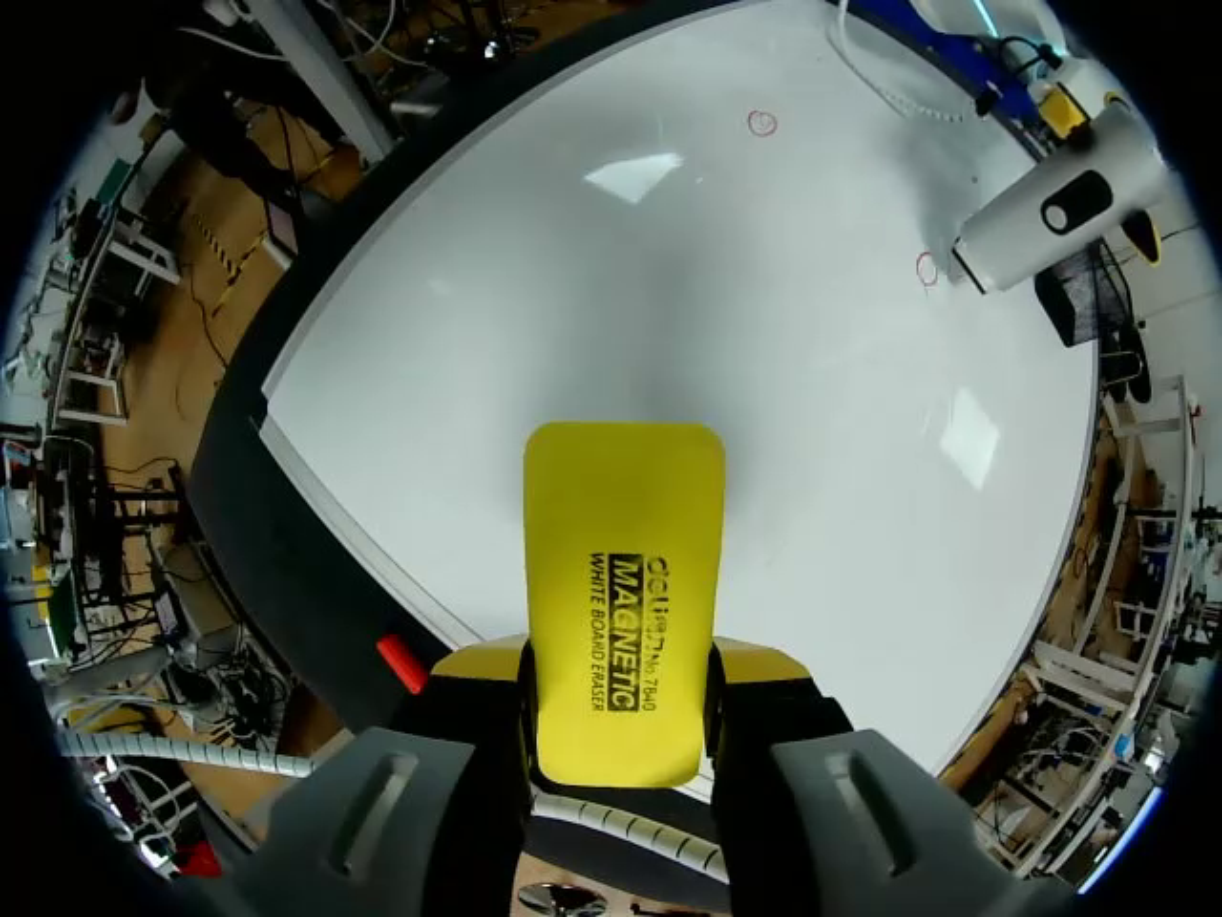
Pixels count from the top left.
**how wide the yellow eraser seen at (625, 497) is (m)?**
0.047 m

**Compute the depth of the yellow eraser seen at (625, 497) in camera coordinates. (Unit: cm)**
9.8 cm

